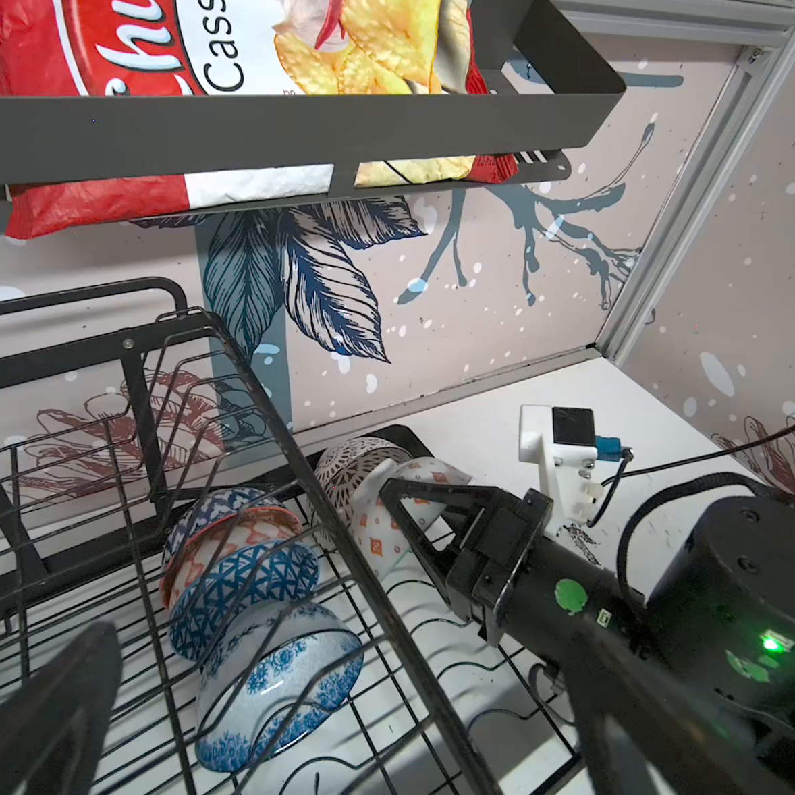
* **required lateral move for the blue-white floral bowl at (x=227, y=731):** left
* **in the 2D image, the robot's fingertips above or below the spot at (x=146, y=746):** above
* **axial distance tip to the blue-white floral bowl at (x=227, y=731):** 10.0 cm
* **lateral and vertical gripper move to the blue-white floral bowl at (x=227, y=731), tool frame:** 6.7 cm to the left; 22.1 cm down
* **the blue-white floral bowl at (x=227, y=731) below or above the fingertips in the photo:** below
